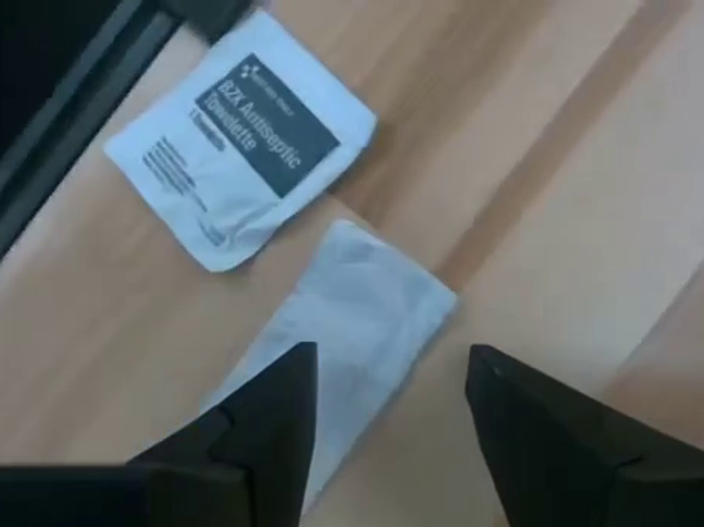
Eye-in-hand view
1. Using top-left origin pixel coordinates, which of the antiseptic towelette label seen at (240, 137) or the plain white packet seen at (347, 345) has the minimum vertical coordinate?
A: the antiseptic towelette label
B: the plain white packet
A
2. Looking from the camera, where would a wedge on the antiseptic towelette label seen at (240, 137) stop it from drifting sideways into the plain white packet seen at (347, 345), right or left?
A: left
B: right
B
